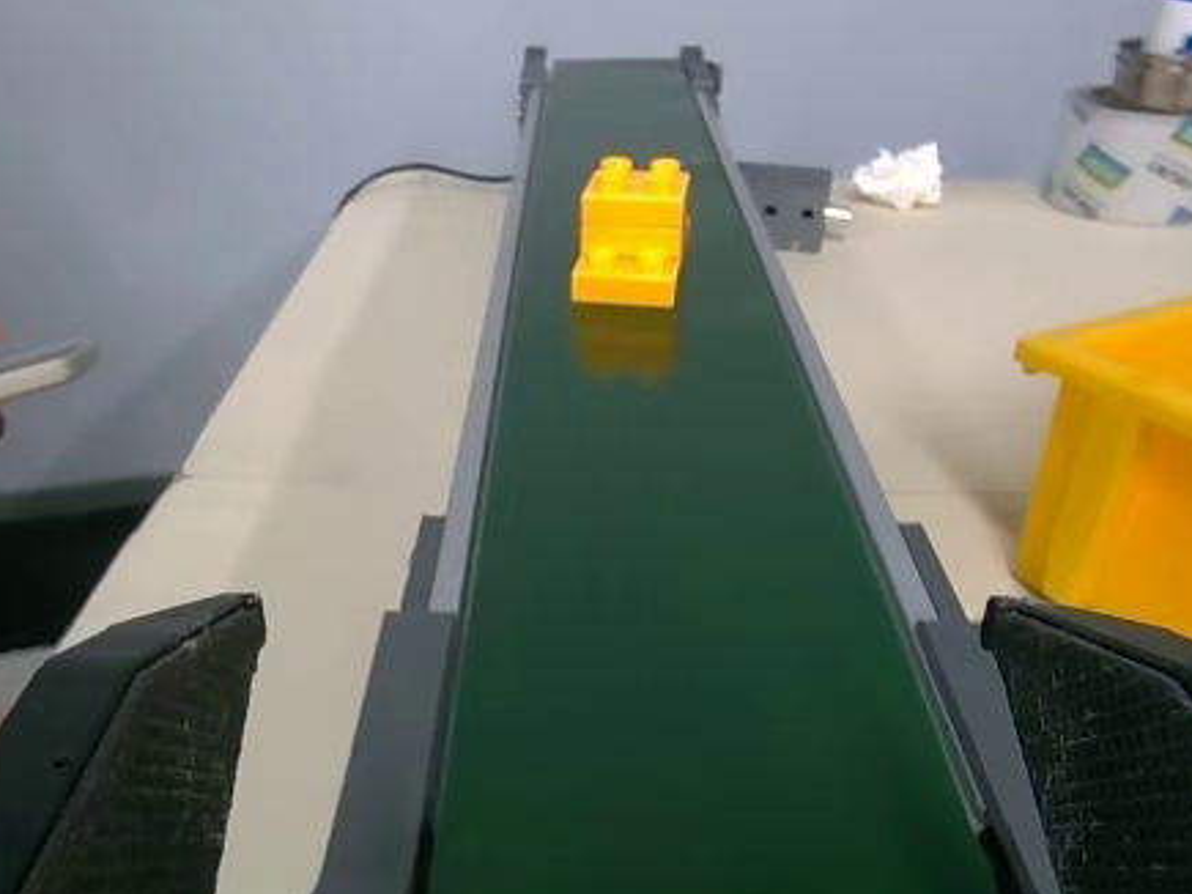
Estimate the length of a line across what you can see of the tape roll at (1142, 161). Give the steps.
Real span ~ 6.0 cm
Opposite edges: (1137, 224), (1146, 112)
Span in the image = sqrt((1146 - 1137)**2 + (224 - 112)**2) = 112 px
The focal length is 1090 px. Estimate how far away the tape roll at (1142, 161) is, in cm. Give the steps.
Depth = focal length * real span / span in the image = 1090 * 6.0 / 112 = 58.4 cm
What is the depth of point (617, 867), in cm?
14.3
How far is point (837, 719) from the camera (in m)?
0.165
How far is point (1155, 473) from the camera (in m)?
0.272
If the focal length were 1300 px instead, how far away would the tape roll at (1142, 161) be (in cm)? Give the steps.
Depth = focal length * real span / span in the image = 1300 * 6.0 / 112 = 69.6 cm
